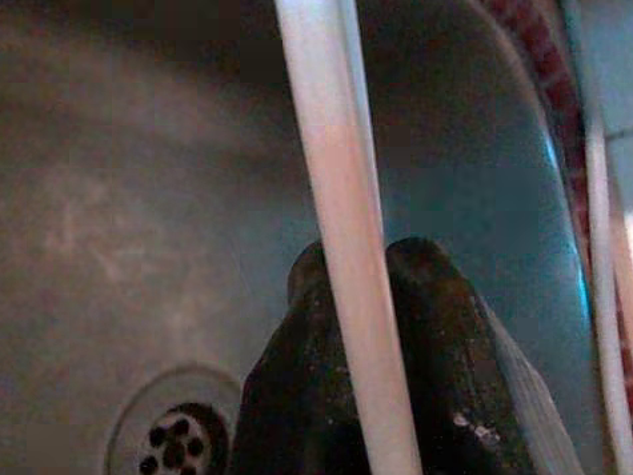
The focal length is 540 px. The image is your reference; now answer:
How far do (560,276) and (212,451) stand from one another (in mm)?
201

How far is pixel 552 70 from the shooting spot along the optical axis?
29.2 cm

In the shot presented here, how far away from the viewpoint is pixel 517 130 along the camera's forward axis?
0.976 feet

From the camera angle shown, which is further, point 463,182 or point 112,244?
point 463,182

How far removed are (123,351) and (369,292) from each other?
0.208 m

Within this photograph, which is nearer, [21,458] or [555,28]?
[21,458]

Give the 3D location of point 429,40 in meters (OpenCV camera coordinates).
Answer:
(0.057, -0.099, 0.266)

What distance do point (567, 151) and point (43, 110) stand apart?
0.264m

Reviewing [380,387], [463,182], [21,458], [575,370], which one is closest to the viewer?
[380,387]

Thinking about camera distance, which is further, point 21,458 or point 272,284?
point 272,284

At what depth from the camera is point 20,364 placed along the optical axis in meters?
0.214

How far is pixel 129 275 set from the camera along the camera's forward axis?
0.246 metres

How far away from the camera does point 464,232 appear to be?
317 millimetres

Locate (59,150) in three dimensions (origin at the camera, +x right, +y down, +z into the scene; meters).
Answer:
(-0.109, -0.037, 0.227)

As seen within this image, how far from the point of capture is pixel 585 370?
0.904 ft

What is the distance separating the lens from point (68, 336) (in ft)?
0.739

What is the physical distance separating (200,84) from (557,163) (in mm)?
196

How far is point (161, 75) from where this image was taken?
250 mm

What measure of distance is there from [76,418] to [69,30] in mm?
157

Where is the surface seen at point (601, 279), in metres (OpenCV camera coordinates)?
(0.149, 0.022, 0.278)

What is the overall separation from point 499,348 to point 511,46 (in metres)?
0.253

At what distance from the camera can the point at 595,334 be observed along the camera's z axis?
0.904 ft

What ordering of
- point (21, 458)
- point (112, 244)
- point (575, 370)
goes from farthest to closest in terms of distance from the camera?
1. point (575, 370)
2. point (112, 244)
3. point (21, 458)
